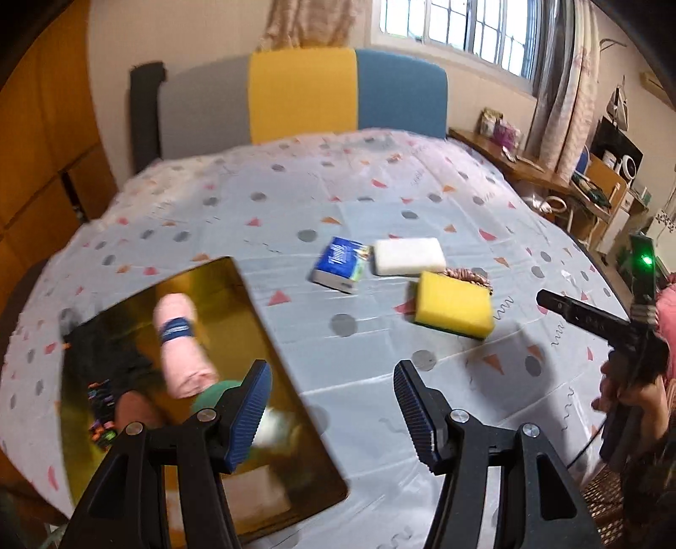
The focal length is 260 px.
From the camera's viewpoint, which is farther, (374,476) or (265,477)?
(374,476)

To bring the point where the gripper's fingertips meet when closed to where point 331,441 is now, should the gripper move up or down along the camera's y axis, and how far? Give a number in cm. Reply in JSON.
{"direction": "down", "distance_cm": 9.8}

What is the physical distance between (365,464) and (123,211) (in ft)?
2.391

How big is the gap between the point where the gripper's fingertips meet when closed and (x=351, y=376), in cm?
13.5

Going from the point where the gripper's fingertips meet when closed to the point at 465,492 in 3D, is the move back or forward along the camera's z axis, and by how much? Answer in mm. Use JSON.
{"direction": "back", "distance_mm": 88}

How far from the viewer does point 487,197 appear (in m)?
0.502

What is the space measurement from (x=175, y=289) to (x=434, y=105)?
1.050 meters

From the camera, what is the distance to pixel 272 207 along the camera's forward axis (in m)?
0.459

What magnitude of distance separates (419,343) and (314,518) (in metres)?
0.217

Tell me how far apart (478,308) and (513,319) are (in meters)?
0.088

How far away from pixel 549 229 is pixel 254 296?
697 mm

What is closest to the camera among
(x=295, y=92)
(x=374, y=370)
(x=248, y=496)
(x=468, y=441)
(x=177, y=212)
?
(x=468, y=441)

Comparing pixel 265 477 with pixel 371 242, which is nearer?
pixel 265 477

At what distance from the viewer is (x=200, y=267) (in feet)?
0.908

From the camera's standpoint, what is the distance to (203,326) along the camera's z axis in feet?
0.929

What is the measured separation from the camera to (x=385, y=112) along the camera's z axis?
76.4 cm

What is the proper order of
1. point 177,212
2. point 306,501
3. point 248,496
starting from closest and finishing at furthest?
point 248,496 → point 306,501 → point 177,212

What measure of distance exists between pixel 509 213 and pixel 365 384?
524 mm

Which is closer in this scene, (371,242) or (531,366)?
(531,366)

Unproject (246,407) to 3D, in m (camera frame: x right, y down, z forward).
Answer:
(-0.031, 0.040, 0.084)

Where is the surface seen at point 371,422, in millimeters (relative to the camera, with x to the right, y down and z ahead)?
(37, 120, 223)

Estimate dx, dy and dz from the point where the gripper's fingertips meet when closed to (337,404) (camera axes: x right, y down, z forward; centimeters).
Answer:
(0.6, 7.0, 10.4)

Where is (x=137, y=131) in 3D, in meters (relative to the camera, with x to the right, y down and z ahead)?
(-0.819, -0.688, 0.697)

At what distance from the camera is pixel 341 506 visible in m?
0.169

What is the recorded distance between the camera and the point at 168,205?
1.522 ft

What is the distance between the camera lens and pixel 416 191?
510 mm

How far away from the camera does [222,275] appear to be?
0.986 feet
